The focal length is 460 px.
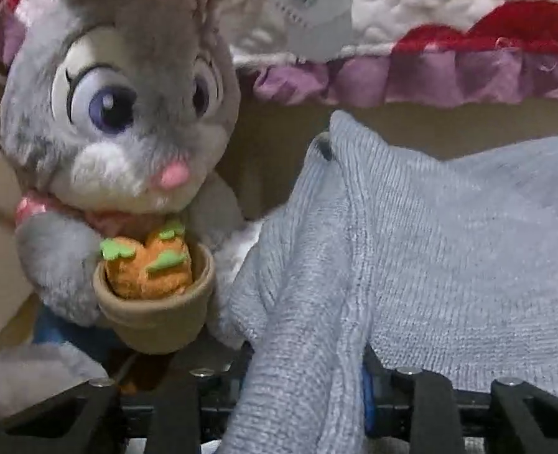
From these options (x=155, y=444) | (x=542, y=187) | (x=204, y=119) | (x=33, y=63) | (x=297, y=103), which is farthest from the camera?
(x=297, y=103)

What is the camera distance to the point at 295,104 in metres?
0.435

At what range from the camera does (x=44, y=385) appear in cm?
26.9

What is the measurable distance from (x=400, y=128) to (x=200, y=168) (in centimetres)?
19.9

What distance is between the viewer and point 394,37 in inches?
14.64

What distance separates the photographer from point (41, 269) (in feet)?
1.024

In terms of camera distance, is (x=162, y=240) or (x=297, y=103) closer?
(x=162, y=240)

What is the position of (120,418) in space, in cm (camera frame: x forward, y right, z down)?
(8.9, -3.4, 4.0)

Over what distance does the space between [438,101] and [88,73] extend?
28.7cm

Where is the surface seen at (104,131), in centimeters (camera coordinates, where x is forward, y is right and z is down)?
(29.6, -11.9, -6.5)

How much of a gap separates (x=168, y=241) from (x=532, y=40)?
335 millimetres

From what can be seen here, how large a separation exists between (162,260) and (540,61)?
0.343 m

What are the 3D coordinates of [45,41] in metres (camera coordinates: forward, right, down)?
(0.282, -0.167, -0.133)

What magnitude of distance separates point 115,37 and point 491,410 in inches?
11.94

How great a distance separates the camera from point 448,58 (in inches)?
14.15

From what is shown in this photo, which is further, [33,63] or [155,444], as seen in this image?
[33,63]

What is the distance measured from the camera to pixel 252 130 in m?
0.469

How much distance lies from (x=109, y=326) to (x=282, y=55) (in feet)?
0.925

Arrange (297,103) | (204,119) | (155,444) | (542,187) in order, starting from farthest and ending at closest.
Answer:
(297,103)
(204,119)
(542,187)
(155,444)

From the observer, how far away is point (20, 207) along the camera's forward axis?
1.107 feet

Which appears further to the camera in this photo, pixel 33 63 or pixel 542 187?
pixel 33 63

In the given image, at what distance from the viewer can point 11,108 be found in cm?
29.4

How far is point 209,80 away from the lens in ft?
1.143
